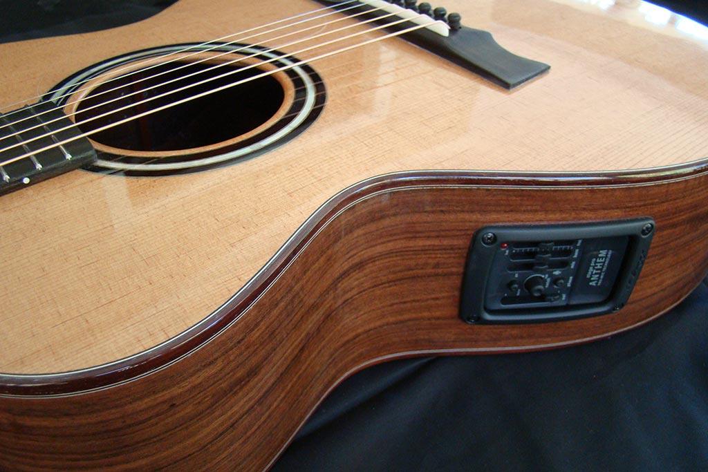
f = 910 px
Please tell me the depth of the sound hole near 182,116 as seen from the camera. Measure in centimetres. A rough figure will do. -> 45 cm from the camera.
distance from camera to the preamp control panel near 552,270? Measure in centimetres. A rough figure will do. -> 43 cm from the camera.
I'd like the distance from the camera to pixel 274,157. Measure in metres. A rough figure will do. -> Maybe 0.38 m.
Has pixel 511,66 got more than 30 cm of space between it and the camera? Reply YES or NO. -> YES
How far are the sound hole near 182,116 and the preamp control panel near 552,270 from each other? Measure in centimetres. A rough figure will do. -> It's about 19 cm.
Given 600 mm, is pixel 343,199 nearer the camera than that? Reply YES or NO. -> YES
